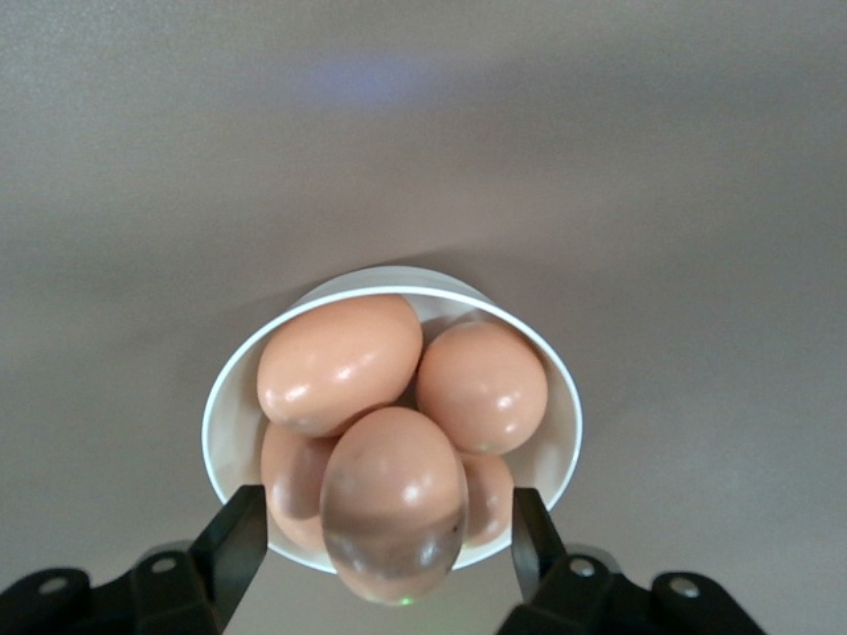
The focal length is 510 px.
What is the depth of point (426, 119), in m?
0.159
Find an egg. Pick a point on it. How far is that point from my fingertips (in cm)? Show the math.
Where the fingertips would meet: at (393, 506), depth ≈ 16.4 cm
Egg: at (395, 498), depth ≈ 13.6 cm
Ahead = object depth - fingertip depth = 13.6 - 16.4 = -2.8 cm
Right of the fingertips ≈ 0.2 cm
Down from the fingertips ≈ -1.2 cm
Total distance = √(ahead² + right² + down²) = √((-2.8)² + 0.2² + (-1.2)²) = 3.1 cm
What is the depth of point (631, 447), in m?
0.228
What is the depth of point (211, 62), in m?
0.148
